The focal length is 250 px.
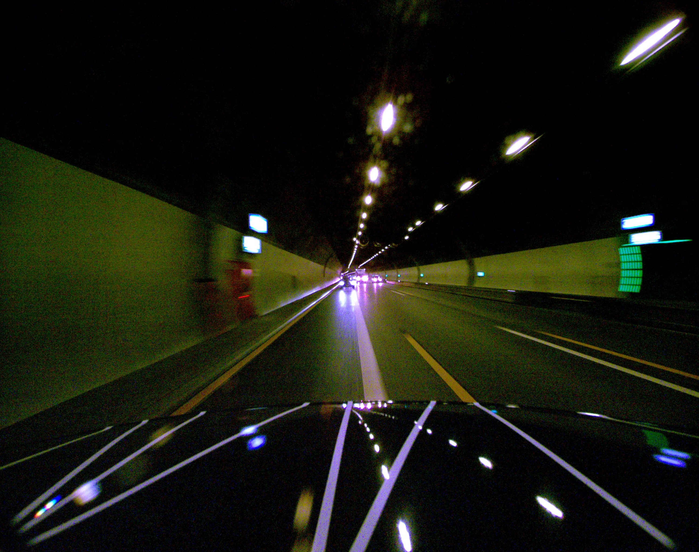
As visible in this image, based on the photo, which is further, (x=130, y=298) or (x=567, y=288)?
(x=567, y=288)

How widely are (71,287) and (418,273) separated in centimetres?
4612

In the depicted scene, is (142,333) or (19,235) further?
(142,333)

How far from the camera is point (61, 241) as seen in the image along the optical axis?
3213 mm

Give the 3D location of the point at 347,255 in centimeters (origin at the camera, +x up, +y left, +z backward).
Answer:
(568, 94, -6132)

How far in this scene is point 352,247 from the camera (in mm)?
50317

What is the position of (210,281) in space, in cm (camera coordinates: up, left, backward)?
(-8, 362, -634)

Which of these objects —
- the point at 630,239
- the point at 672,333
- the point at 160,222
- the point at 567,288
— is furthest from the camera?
the point at 567,288

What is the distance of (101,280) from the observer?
3762 mm

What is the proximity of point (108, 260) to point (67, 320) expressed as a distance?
104 centimetres

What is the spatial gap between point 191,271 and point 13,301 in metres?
3.09

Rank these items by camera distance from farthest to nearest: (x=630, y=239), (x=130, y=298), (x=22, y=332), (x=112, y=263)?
(x=630, y=239) → (x=130, y=298) → (x=112, y=263) → (x=22, y=332)

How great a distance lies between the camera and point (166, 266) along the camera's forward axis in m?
5.08

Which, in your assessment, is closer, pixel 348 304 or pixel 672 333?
pixel 672 333

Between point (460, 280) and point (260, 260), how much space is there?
2500cm

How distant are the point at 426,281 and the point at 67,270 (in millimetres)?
41426

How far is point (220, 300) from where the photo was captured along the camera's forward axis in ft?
22.9

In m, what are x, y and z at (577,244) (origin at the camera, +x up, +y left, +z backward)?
(1.88, -12.58, -13.61)

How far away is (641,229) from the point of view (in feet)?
34.1

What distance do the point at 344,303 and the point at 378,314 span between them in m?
3.83

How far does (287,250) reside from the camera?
13.9 metres

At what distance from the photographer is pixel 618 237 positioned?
11507 millimetres

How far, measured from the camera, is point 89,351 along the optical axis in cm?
343
